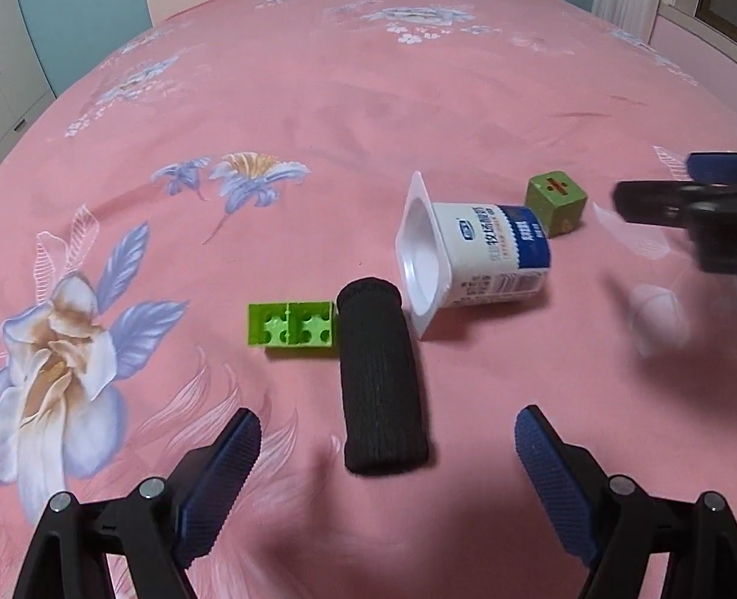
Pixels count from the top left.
which farther the point at (617, 271) vs the point at (587, 153) - the point at (587, 153)
depth at the point at (107, 429) - 6.0 in
range the point at (479, 85) to the point at (107, 429) - 17.1 in
the point at (243, 298) distance to camera - 7.7 in
Euclidean distance the point at (587, 153) to the point at (666, 257) - 4.7 in
the point at (141, 357) range from camera - 7.1 in
spatial distance the point at (243, 298) to the point at (141, 357) - 2.8 in
